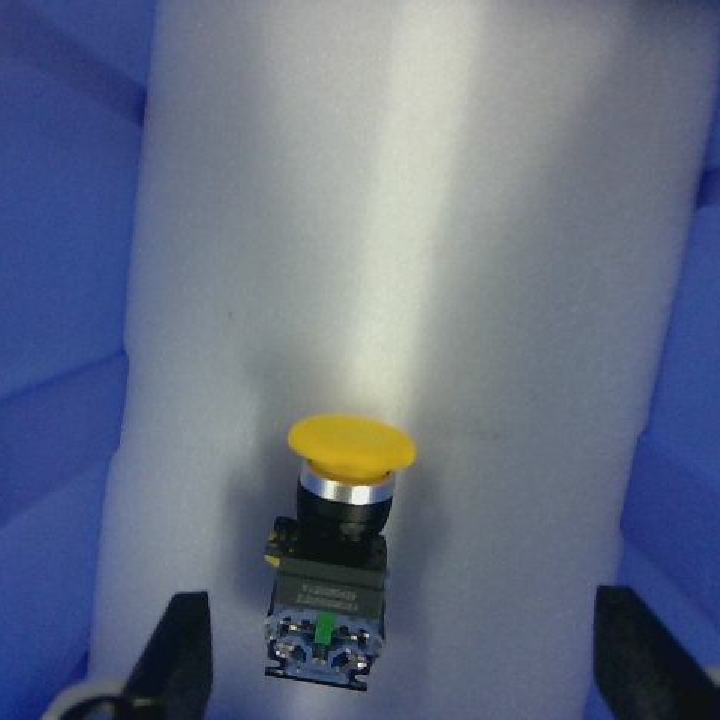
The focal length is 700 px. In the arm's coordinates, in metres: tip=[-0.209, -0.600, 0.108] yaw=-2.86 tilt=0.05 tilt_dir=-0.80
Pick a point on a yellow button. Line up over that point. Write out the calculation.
Yellow button: pixel (356, 450)
Going straight down, the gripper lands at: (390, 528)
Offset right in the picture ≈ -0.010 m
Offset up in the picture ≈ 0.026 m
Picture right, in the arm's axes = (cos(yaw), sin(yaw)) = (cos(-2.86), sin(-2.86)) = (-0.961, -0.278)
Picture up, in the arm's axes = (-sin(yaw), cos(yaw)) = (0.278, -0.961)
Move = offset right × picture right + offset up × picture up = -0.010 × (-0.961, -0.278) + 0.026 × (0.278, -0.961) = (0.017, -0.022) m
Goal = tip + move = (-0.209, -0.600) + (0.017, -0.022) = (-0.192, -0.622) m
Distance to move = √(0.017² + (-0.022)²) = 0.028 m
Lined up to begin with (within 0.02 m)? 0.028 ≥ 0.02, so no
